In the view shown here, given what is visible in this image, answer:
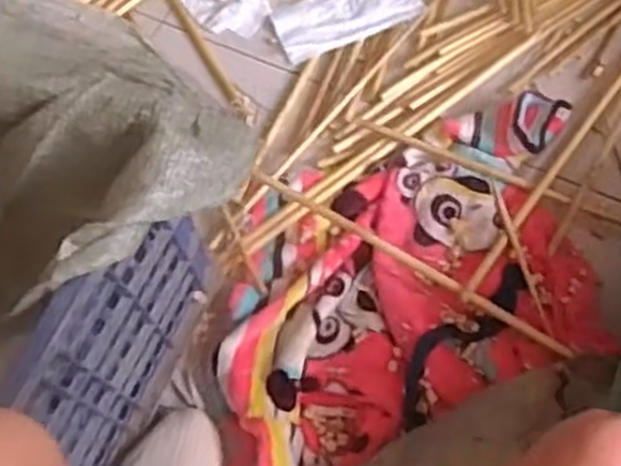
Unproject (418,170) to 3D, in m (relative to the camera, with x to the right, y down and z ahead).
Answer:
(0.118, -0.068, 0.854)

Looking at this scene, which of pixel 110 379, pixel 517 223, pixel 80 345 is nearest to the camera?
pixel 80 345

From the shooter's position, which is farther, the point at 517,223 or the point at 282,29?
the point at 282,29

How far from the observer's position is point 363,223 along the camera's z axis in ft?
2.78

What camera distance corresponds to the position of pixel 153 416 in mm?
788

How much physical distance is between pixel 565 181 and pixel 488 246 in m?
0.14

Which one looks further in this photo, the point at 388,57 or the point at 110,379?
the point at 388,57

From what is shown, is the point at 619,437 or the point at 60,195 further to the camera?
the point at 60,195

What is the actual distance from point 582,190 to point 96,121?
515 mm

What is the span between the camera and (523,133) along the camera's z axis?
32.85 inches

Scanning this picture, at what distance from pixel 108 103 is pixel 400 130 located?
0.40 meters

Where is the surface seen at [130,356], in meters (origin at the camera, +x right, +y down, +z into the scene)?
(-0.146, 0.101, 0.709)

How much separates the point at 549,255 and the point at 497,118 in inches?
6.72

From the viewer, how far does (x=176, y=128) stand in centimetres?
54.4

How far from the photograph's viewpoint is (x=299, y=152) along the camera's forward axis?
89.2 centimetres

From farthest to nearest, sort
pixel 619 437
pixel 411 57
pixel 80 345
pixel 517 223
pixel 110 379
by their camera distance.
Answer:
pixel 411 57
pixel 517 223
pixel 110 379
pixel 80 345
pixel 619 437

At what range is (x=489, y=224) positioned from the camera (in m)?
0.81

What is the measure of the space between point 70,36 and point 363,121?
0.38 m

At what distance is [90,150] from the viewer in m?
0.58

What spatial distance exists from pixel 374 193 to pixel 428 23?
0.809ft

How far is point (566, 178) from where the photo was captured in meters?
0.86

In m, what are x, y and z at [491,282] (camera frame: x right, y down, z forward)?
(0.185, 0.050, 0.798)

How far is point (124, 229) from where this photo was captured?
0.54 m
